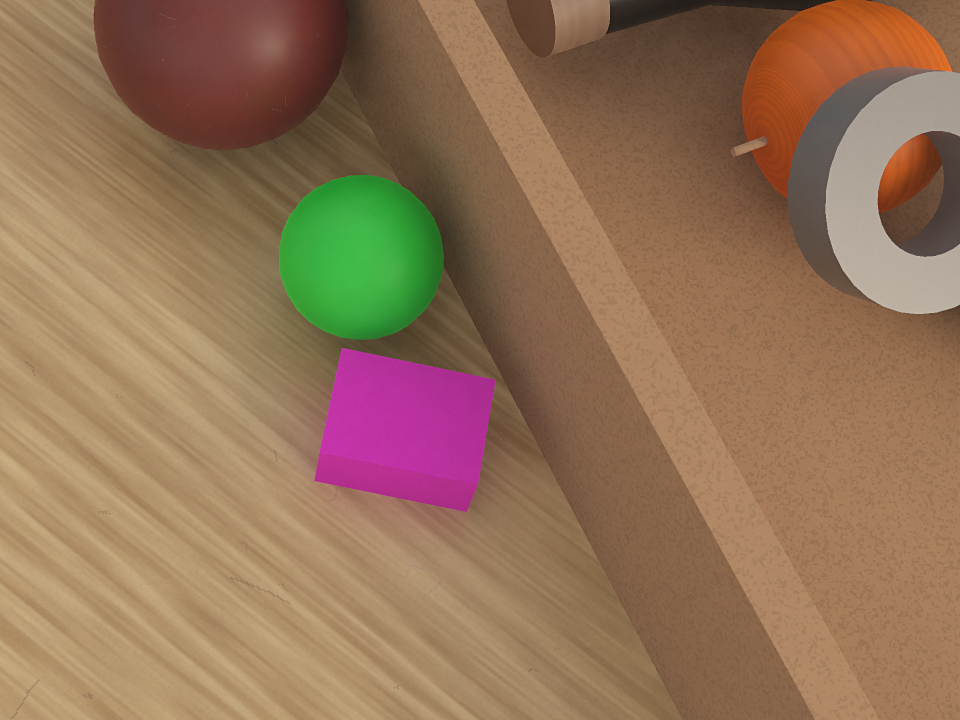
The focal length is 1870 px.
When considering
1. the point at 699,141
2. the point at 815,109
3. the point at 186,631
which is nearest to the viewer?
the point at 186,631

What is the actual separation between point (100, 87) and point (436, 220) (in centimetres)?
10.3

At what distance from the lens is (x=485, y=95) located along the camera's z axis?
0.448m

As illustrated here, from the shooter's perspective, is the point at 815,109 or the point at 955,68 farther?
the point at 955,68

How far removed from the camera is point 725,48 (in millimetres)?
553

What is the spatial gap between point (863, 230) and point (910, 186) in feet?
0.136

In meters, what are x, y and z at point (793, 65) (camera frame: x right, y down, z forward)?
(0.083, -0.078, 0.493)

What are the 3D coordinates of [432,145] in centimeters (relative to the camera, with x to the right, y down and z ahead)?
(-1.2, -5.6, 48.5)

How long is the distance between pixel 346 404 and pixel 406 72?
0.088 metres

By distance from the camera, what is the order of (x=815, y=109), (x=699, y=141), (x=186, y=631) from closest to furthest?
1. (x=186, y=631)
2. (x=815, y=109)
3. (x=699, y=141)

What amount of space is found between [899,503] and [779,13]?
0.157 metres

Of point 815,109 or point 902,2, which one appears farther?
point 902,2

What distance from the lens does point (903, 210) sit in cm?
53.8

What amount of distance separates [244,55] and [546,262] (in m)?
0.095

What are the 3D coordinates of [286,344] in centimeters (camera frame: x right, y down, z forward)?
(-5.1, -0.4, 49.5)

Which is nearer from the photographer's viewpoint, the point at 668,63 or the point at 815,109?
the point at 815,109

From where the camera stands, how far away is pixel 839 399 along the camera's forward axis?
0.509 meters

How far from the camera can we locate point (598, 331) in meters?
0.427

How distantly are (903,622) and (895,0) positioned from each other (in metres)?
0.198

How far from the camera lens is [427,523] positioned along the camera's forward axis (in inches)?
18.89

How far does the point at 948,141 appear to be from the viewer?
1.580ft

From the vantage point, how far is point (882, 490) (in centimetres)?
50.0

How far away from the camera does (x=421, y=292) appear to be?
47.4cm
